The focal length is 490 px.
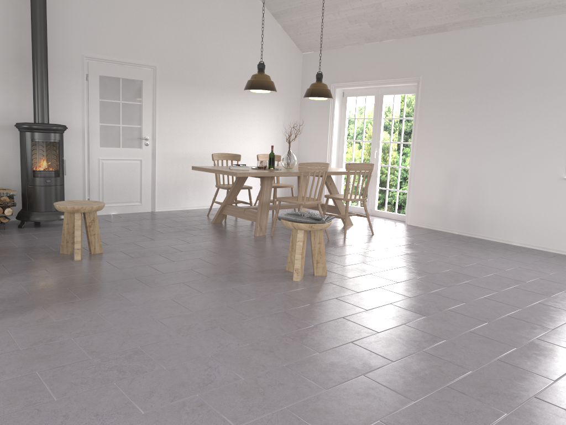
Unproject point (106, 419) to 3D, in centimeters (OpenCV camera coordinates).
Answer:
(-70, 82, 195)

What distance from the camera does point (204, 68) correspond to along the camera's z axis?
24.2ft

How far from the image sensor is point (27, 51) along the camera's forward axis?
5845 mm

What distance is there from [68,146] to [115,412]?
16.6ft

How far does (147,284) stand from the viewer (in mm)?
3721

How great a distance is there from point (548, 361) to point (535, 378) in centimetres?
27

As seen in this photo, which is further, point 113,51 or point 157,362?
point 113,51

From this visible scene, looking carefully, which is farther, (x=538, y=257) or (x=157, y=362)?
(x=538, y=257)

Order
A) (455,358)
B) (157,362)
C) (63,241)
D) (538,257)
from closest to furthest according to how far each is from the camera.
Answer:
1. (157,362)
2. (455,358)
3. (63,241)
4. (538,257)

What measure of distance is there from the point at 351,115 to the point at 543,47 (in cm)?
312

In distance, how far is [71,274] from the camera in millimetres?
3882

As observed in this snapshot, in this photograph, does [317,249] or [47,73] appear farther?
[47,73]

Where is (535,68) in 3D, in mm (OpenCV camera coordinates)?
(2911, -1658, 5643)

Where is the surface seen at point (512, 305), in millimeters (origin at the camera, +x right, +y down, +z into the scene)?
(1696, 688, 3619)

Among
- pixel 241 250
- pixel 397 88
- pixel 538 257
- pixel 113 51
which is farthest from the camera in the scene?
pixel 397 88

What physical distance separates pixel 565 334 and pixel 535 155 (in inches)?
126

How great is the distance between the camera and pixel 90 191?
656 cm

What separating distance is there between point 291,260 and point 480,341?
5.80ft

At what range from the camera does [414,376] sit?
8.00ft

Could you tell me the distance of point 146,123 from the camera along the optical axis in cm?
693

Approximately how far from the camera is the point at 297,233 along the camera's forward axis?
417 centimetres

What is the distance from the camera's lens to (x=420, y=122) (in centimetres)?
685

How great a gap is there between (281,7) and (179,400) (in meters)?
6.95
